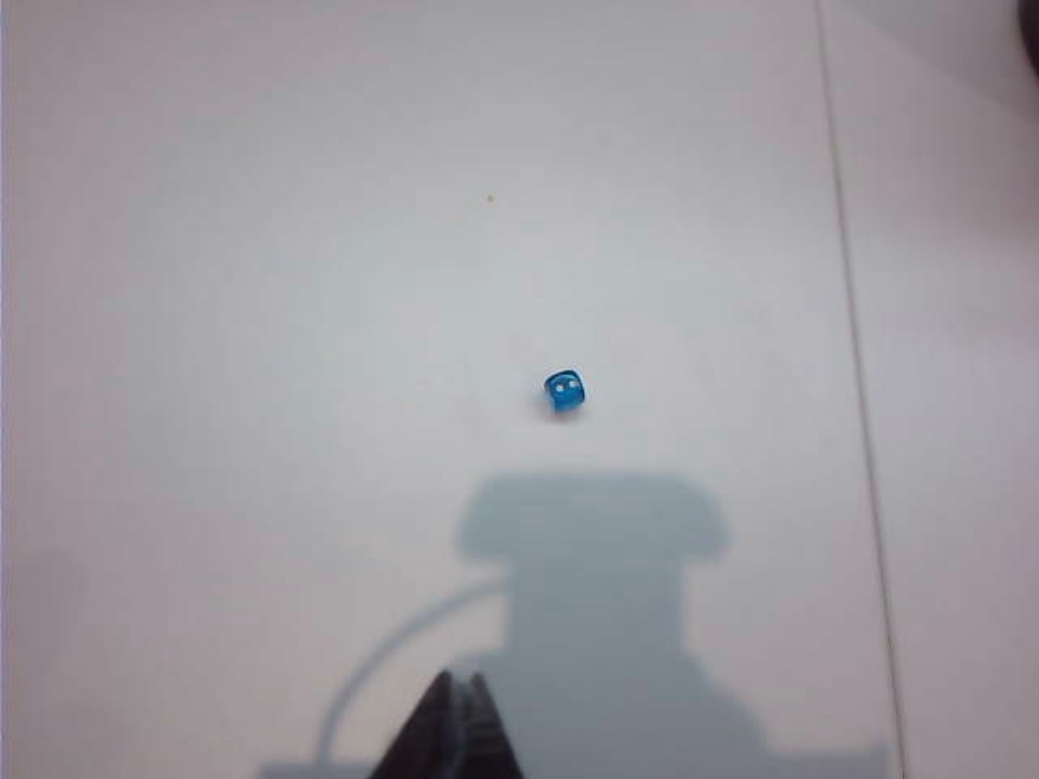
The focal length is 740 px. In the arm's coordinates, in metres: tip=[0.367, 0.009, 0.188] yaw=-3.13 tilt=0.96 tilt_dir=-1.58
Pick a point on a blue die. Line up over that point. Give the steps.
Blue die: pixel (564, 388)
Spot straight below the gripper: (484, 695)
Offset right in the image ≈ 0.023 m
Offset up in the image ≈ 0.099 m
Image right, in the arm's axes = (cos(yaw), sin(yaw)) = (cos(-3.13), sin(-3.13)) = (-1.000, -0.012)
Image up, in the arm's axes = (-sin(yaw), cos(yaw)) = (0.012, -1.000)
Move = offset right × image right + offset up × image up = 0.023 × (-1.000, -0.012) + 0.099 × (0.012, -1.000) = (-0.022, -0.099) m
Target = tip + move = (0.367, 0.009) + (-0.022, -0.099) = (0.345, -0.090) m
Length of the move = √((-0.022)² + (-0.099)²) = 0.101 m
Lined up already (within 0.02 m)? 0.101 ≥ 0.02, so no
